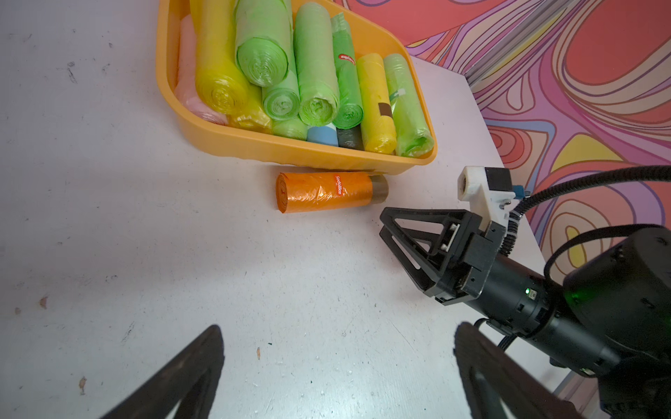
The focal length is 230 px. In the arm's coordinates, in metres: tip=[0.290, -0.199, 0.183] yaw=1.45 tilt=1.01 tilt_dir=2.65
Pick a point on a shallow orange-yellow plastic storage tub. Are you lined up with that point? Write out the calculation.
Shallow orange-yellow plastic storage tub: pixel (220, 140)
Going straight down, the gripper lands at: (251, 330)
Gap right in the image ≈ -0.061 m
Gap up in the image ≈ 0.151 m
Image right, in the arm's axes = (cos(yaw), sin(yaw)) = (cos(1.45), sin(1.45)) = (0.121, 0.993)
Image up, in the arm's axes = (-sin(yaw), cos(yaw)) = (-0.993, 0.121)
Move = gap right × image right + gap up × image up = -0.061 × (0.121, 0.993) + 0.151 × (-0.993, 0.121) = (-0.157, -0.042) m
New position = tip + move = (0.290, -0.199) + (-0.157, -0.042) = (0.133, -0.241) m
Length of the move = √((-0.157)² + (-0.042)²) = 0.163 m
Lined up (within 0.02 m)? 0.163 ≥ 0.02, so no
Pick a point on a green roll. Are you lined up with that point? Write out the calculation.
Green roll: pixel (413, 137)
Going straight down, the gripper lands at: (251, 330)
Gap right in the image ≈ 0.161 m
Gap up in the image ≈ 0.217 m
Image right, in the arm's axes = (cos(yaw), sin(yaw)) = (cos(1.45), sin(1.45)) = (0.121, 0.993)
Image up, in the arm's axes = (-sin(yaw), cos(yaw)) = (-0.993, 0.121)
Move = gap right × image right + gap up × image up = 0.161 × (0.121, 0.993) + 0.217 × (-0.993, 0.121) = (-0.196, 0.186) m
New position = tip + move = (0.290, -0.199) + (-0.196, 0.186) = (0.094, -0.013) m
Length of the move = √((-0.196)² + 0.186²) = 0.270 m
Lined up (within 0.02 m)? 0.270 ≥ 0.02, so no
